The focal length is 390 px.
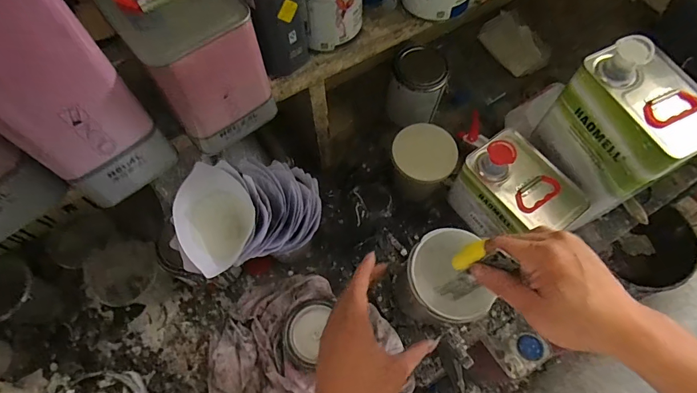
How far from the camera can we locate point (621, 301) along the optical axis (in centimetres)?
30.2

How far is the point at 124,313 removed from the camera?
0.675 m

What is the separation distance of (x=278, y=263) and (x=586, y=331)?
501 mm

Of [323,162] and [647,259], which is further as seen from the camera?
[647,259]

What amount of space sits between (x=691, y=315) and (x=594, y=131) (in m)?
1.216

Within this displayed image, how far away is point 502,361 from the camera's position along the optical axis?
0.800 metres

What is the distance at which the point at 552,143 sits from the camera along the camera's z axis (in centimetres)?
64.9

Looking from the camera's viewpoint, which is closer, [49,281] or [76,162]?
[76,162]

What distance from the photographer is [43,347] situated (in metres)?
0.648

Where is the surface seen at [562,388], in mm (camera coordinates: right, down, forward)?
(668, 600, 1232)

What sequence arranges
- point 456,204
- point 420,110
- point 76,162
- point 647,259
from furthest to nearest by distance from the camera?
point 647,259, point 420,110, point 456,204, point 76,162

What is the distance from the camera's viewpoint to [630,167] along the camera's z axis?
0.531m

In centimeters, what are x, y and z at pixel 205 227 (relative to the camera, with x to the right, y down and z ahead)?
(-19.3, 4.2, 53.2)

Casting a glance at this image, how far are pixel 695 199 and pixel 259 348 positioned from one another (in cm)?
152.8

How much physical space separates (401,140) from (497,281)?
14.73 inches

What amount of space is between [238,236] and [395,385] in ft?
0.975

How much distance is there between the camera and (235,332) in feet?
1.993

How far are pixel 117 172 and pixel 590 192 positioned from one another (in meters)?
0.650

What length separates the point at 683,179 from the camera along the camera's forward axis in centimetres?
77.3

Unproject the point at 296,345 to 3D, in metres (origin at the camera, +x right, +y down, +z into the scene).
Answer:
(-0.078, 0.227, 0.599)

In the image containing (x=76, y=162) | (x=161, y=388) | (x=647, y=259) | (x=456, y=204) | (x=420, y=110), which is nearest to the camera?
(x=76, y=162)

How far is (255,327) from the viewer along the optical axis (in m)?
0.623

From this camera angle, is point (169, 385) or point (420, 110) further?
point (420, 110)
